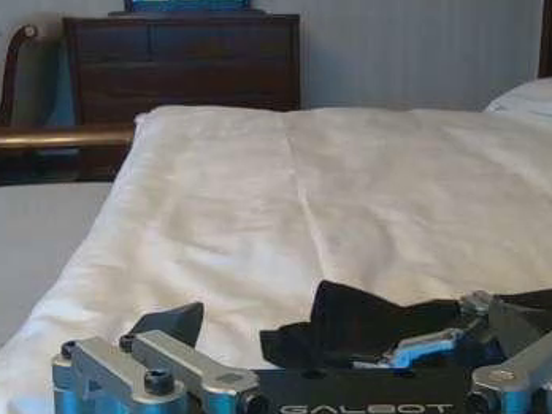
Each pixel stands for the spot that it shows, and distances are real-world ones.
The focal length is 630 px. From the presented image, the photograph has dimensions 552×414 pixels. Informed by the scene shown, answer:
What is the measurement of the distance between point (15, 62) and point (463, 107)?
255.8 centimetres

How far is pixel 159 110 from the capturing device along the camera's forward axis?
176.8cm

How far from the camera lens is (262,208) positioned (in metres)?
0.867

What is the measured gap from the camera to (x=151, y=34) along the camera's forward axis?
309.0 centimetres

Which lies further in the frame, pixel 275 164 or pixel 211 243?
pixel 275 164

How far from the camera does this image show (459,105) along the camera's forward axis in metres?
3.850

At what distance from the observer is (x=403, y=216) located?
838mm

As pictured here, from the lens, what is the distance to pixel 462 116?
1665 millimetres

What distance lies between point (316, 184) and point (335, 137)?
15.15 inches

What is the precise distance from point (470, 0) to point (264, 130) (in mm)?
2776

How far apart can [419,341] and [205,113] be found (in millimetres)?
1287

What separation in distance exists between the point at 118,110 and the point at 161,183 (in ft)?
7.407

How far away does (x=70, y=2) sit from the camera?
3.481 metres

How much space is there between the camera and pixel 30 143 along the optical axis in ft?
5.732

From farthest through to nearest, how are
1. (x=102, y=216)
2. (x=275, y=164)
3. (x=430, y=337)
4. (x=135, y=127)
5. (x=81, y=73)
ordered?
(x=81, y=73) → (x=135, y=127) → (x=275, y=164) → (x=102, y=216) → (x=430, y=337)

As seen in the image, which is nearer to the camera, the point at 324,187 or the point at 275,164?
the point at 324,187

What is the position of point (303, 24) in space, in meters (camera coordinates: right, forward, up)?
(0.165, 3.618, 1.068)

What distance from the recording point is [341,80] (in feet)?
12.243

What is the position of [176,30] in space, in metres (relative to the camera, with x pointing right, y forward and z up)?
(-0.487, 3.097, 0.873)

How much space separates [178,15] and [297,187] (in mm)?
2378

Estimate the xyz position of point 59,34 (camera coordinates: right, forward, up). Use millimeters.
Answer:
(-1050, 3072, 844)

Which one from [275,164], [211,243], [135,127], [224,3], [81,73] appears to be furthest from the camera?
[224,3]

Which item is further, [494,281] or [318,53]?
[318,53]
